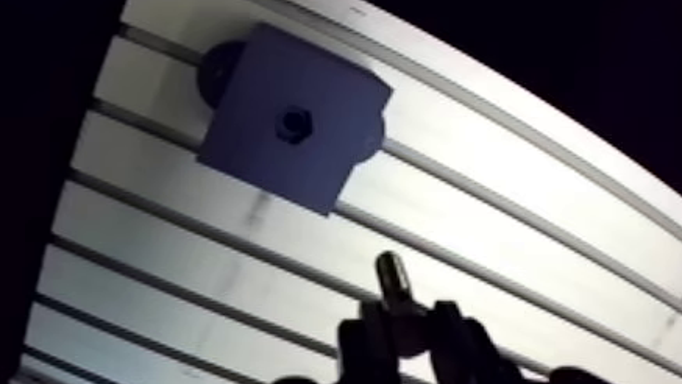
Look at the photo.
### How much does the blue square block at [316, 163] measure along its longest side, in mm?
Looks like 115 millimeters.

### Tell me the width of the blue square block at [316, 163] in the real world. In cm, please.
7.7 centimeters wide.

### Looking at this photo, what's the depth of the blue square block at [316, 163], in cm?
I'd estimate 29.7 centimeters.

